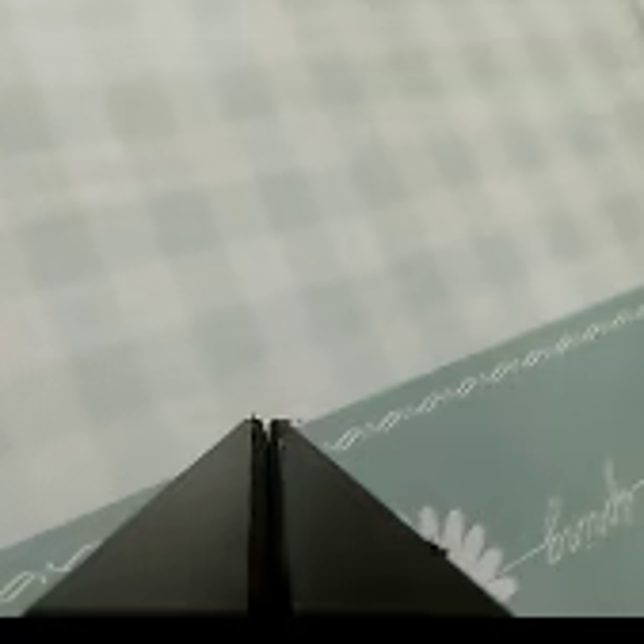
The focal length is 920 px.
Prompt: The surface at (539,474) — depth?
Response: Looks like 60.4 cm.

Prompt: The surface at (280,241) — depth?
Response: Looks like 55.5 cm.

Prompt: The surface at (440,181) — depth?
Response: Looks like 64.0 cm.

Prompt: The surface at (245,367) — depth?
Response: Looks like 51.6 cm.

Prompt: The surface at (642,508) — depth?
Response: Looks like 64.3 cm.

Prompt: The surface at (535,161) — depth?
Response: Looks like 69.8 cm.

